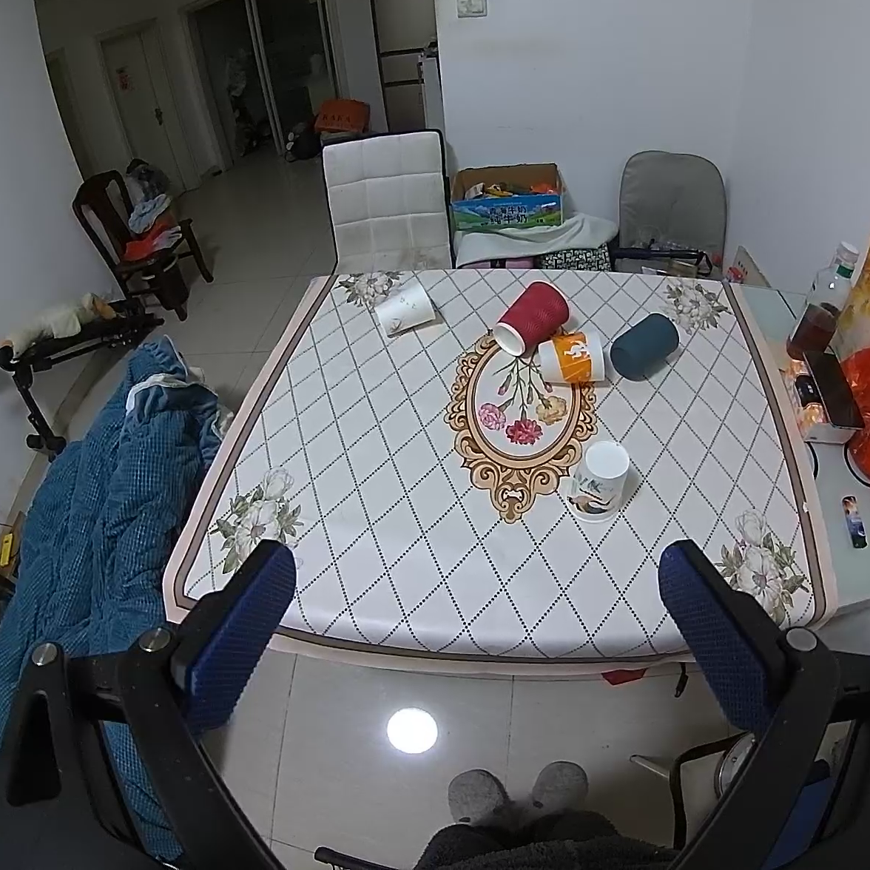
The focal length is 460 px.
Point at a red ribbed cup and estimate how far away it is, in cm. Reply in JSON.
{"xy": [531, 317], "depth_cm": 69.4}
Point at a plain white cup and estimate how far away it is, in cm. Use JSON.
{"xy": [405, 308], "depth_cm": 74.6}
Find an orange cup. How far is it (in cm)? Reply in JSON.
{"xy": [571, 359], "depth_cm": 63.2}
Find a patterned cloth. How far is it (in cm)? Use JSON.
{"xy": [396, 500], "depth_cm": 57.2}
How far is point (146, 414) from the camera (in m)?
0.920
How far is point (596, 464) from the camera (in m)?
0.491
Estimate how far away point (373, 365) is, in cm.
73.3
